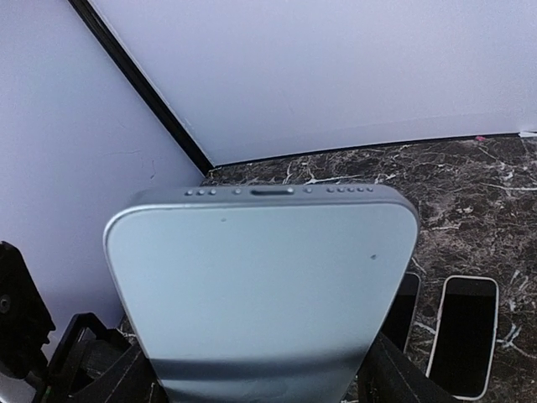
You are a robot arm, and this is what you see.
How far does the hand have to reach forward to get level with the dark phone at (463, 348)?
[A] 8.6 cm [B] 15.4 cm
[A]
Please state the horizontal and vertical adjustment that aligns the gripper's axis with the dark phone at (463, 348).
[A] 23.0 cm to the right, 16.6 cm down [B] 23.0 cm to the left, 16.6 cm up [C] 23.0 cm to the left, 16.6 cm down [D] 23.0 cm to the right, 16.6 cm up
[A]
